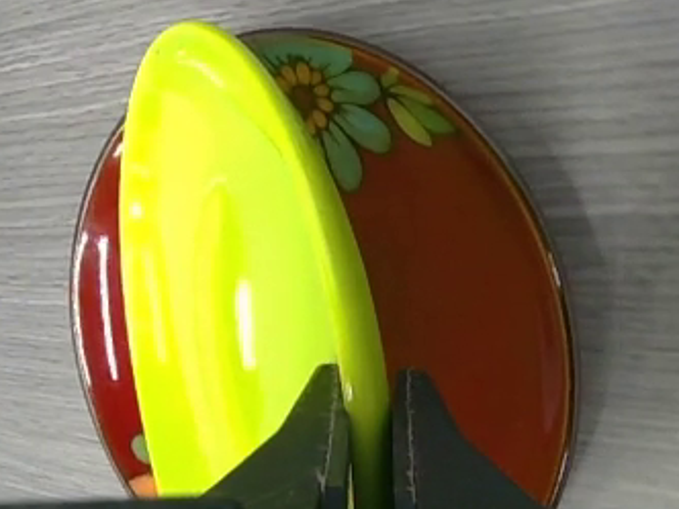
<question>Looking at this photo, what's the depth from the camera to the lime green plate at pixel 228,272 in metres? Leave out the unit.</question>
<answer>0.195</answer>
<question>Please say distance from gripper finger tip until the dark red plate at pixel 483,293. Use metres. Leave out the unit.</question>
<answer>0.028</answer>
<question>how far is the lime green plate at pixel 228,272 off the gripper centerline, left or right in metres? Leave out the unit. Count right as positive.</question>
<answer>-0.038</answer>
